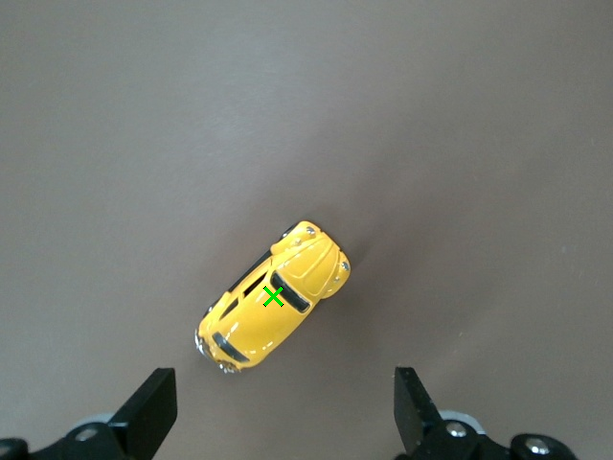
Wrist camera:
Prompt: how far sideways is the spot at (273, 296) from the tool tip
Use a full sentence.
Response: Relative to the jaws, the side-to-side position of the spot at (273, 296) is 0.010 m to the left.

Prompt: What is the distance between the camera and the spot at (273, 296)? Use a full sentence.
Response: In camera coordinates, the spot at (273, 296) has a depth of 0.204 m.

